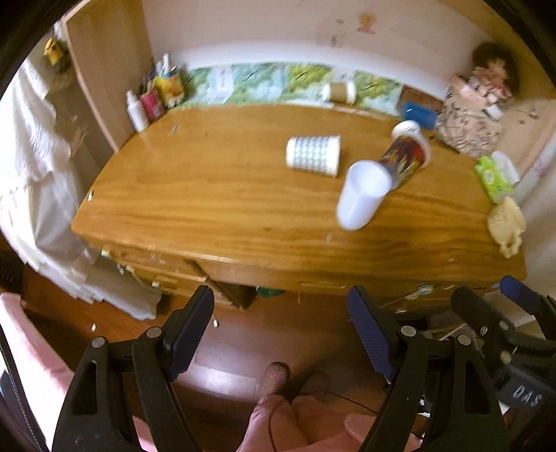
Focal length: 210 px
### Which of the point at (x=324, y=196) or the point at (x=368, y=249) is the shorter distance from the camera?
the point at (x=368, y=249)

### From this vantage point, how far off is the point at (x=166, y=350)? No need to be exact.
roughly 64 mm

### Along the optical axis, what's the offset from the point at (x=244, y=146) to the point at (x=223, y=397)? No need to be exact.
roughly 327 mm

### How much distance separates the camera from the point at (x=332, y=108)? No need to be exact.
roughly 496 mm

